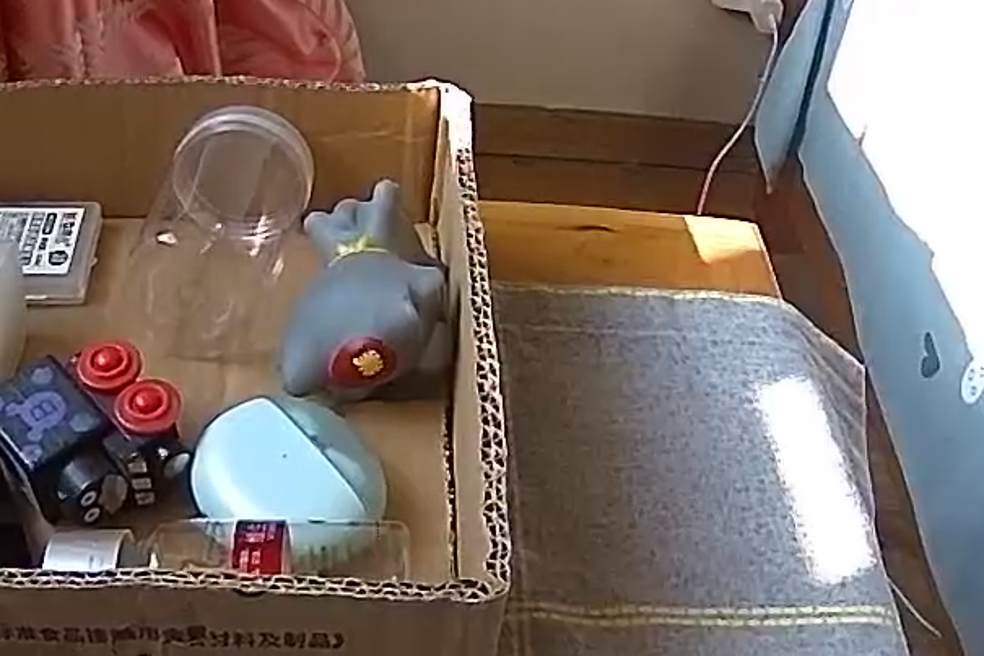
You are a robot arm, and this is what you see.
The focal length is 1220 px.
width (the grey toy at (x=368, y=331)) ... 5cm
